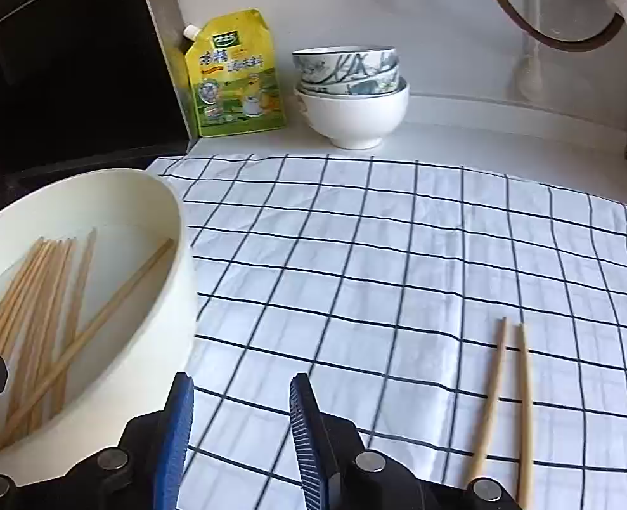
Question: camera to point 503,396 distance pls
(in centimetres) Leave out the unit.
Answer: 20.9

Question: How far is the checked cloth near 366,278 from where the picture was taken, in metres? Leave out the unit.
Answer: 0.291

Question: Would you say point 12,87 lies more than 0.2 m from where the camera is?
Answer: yes

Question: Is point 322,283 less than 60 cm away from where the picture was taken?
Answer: yes

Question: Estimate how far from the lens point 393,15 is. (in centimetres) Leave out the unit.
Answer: 42.6

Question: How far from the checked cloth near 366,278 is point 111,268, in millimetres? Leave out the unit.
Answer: 202

